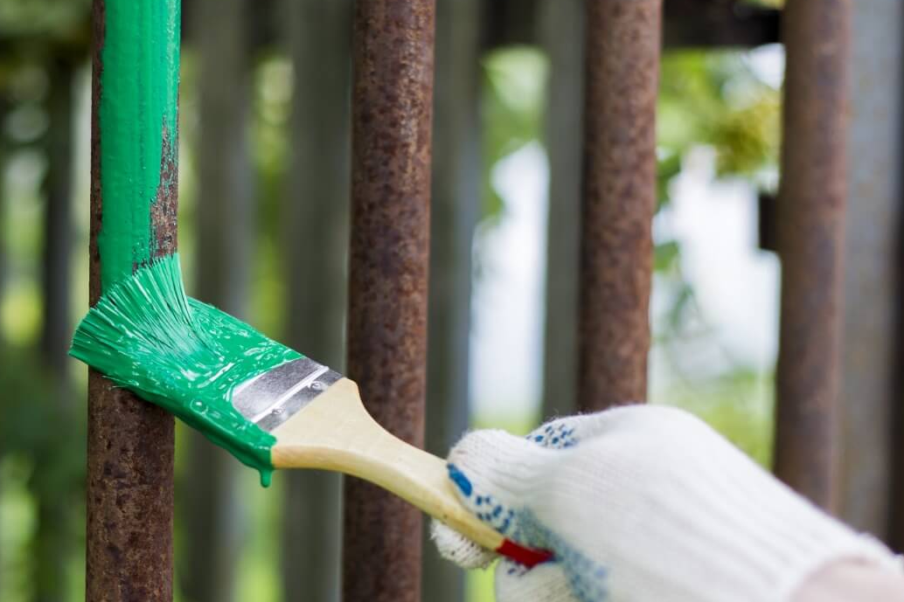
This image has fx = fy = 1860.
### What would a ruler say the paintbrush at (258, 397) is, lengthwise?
19.1 cm

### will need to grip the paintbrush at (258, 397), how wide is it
4.3 cm

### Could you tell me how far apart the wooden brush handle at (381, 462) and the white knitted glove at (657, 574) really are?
11.5 cm

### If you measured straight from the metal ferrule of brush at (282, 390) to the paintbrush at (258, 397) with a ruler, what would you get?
1.2 cm

